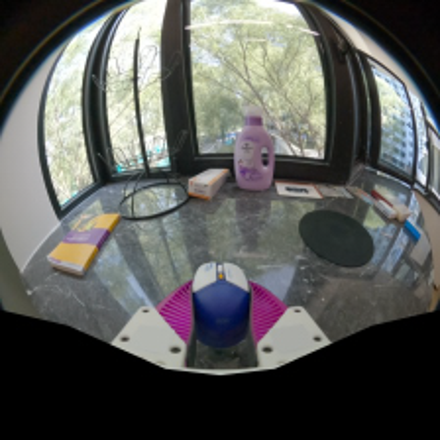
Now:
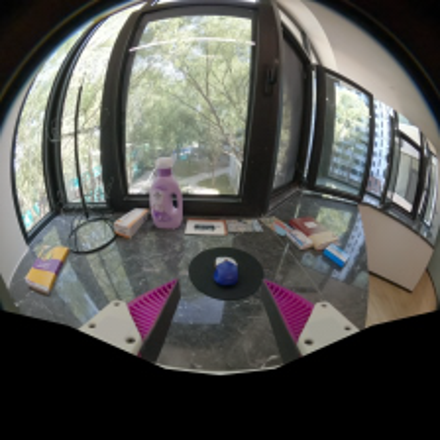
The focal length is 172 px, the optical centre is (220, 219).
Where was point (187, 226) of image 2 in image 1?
[278, 188]
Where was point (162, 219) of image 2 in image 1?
[250, 177]
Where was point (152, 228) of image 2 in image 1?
[235, 189]
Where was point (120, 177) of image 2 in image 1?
[191, 133]
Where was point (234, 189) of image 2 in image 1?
[320, 153]
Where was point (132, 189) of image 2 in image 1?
[202, 150]
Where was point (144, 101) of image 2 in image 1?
[214, 56]
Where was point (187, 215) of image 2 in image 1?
[272, 178]
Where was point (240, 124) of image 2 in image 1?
[320, 87]
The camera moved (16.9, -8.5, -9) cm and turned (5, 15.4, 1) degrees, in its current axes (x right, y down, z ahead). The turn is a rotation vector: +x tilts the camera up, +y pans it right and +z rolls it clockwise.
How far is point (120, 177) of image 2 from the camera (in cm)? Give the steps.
Same point in image 1: (191, 133)
Lens distortion: too large to triangulate
Depth by eye ≈ 64.7 cm
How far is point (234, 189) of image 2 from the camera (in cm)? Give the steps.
Same point in image 1: (320, 153)
Lens distortion: too large to triangulate
Depth by eye ≈ 78.3 cm
